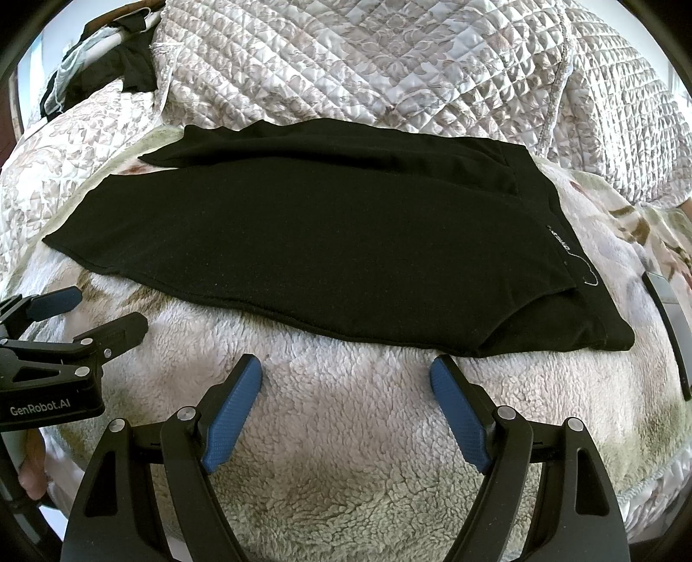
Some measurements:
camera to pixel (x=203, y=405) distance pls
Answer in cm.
7.2 centimetres
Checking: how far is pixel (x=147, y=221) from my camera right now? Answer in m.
0.184 metres
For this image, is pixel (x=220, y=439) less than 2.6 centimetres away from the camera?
Nope
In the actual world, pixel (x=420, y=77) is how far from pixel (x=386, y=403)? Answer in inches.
18.0 inches
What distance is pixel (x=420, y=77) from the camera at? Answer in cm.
31.6 centimetres
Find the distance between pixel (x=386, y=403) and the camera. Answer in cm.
10.3 centimetres
